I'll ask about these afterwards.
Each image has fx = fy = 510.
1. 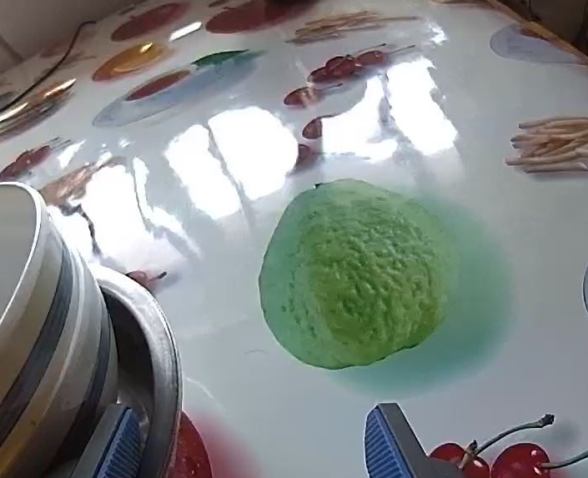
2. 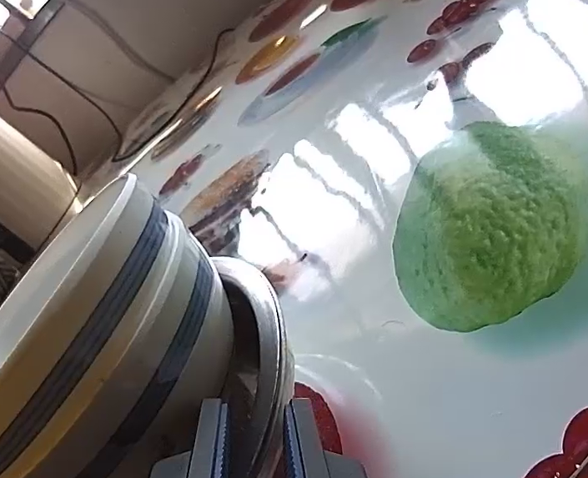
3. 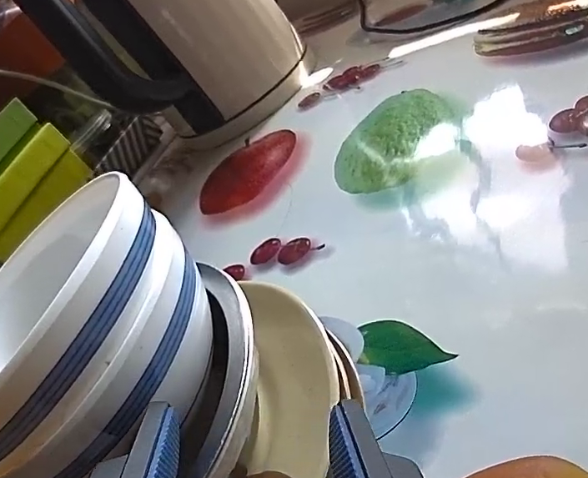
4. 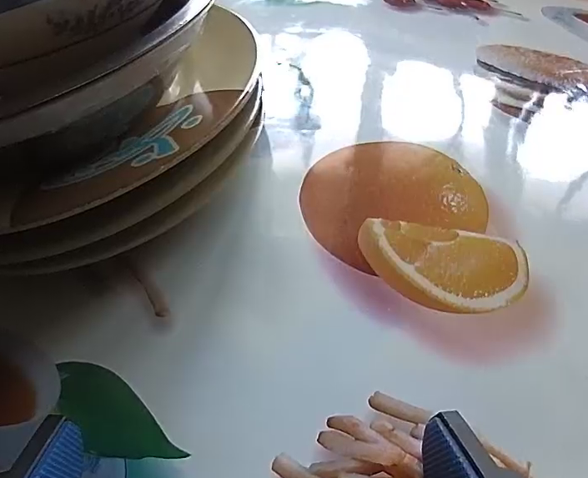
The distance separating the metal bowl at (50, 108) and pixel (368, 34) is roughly 7 inches.
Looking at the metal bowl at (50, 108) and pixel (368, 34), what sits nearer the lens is the metal bowl at (50, 108).
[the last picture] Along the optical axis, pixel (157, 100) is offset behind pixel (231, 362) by 1 inch.
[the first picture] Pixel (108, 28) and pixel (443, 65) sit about 17 inches from each other.
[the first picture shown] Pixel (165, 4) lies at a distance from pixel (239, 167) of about 15 inches.
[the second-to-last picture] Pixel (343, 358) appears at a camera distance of 7 inches.
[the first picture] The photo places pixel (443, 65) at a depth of 10 inches.
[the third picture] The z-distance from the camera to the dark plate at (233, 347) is 6 inches.
